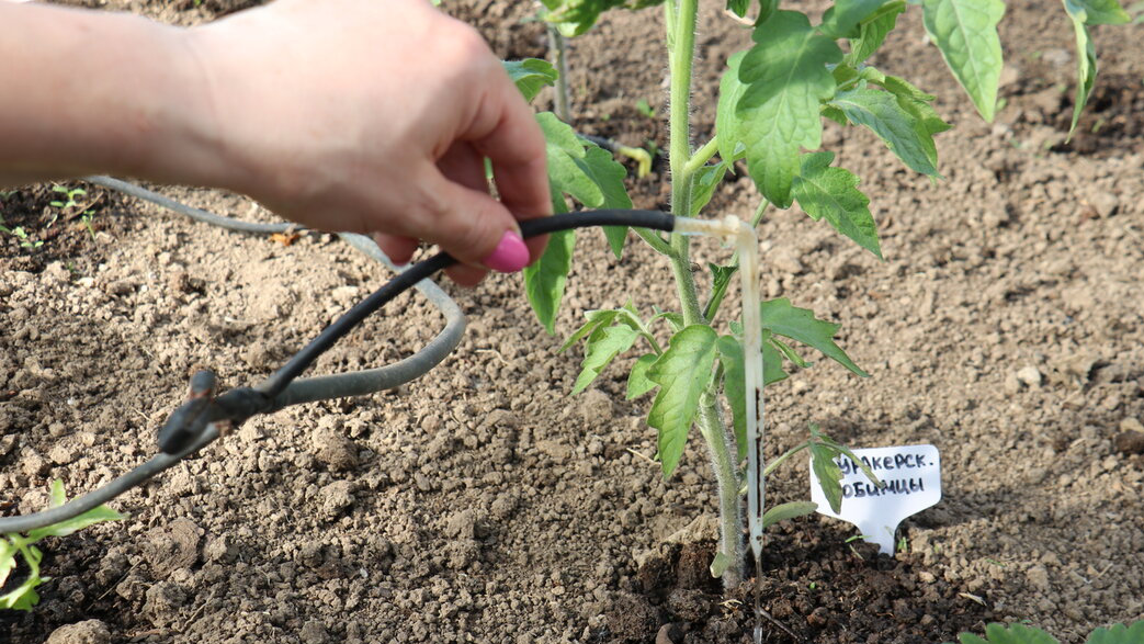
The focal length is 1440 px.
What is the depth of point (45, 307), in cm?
69.4
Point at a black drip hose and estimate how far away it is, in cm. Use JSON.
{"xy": [354, 317], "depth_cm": 43.3}
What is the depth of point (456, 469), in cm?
66.2
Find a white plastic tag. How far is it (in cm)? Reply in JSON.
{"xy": [887, 494], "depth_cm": 65.2}
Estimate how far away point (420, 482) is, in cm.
64.7
